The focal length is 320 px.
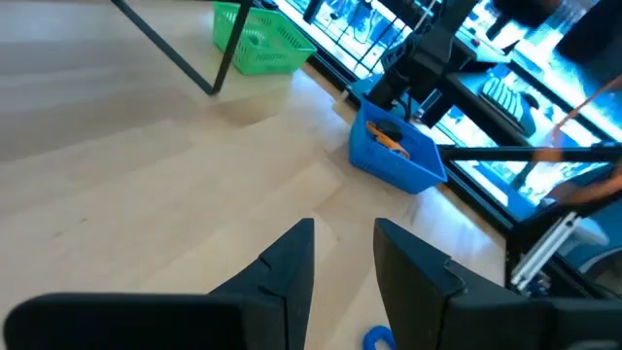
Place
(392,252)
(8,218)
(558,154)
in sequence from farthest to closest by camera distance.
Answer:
1. (558,154)
2. (8,218)
3. (392,252)

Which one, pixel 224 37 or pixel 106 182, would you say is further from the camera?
pixel 224 37

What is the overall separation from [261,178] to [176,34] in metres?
0.28

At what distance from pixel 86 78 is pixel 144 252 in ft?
0.70

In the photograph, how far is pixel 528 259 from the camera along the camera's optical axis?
50.5cm

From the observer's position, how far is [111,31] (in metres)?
0.40

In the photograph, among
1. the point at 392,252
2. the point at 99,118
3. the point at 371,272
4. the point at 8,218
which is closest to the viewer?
the point at 392,252

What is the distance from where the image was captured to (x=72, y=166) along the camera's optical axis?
263mm

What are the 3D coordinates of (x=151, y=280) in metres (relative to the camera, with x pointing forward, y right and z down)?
(0.237, -0.124, 0.078)

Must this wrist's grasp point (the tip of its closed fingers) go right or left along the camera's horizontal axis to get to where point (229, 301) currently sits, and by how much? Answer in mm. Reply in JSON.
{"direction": "left", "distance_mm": 19}

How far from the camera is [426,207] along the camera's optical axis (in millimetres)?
511

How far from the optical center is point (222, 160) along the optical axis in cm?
35.3

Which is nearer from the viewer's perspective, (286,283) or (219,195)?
(286,283)

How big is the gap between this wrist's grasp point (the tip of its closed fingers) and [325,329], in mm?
209

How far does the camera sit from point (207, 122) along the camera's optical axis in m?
0.38

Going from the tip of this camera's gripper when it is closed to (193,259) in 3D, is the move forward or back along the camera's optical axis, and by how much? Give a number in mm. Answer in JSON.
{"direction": "forward", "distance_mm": 155}

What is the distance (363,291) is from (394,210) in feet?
0.52

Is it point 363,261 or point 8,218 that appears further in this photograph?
point 363,261

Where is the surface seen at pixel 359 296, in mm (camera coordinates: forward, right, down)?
(327, 47, 123)

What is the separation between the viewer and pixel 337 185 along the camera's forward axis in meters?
0.43

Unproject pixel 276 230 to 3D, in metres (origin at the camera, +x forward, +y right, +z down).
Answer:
(0.328, -0.039, 0.055)

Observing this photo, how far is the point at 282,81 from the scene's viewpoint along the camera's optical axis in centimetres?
54.3

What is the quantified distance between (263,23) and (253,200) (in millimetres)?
386

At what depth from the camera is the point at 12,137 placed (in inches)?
9.99

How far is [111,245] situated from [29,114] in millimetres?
148

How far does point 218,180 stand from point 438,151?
1.358 feet

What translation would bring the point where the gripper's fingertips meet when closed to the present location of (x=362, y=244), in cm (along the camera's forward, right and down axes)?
(27.1, 4.9, 6.1)
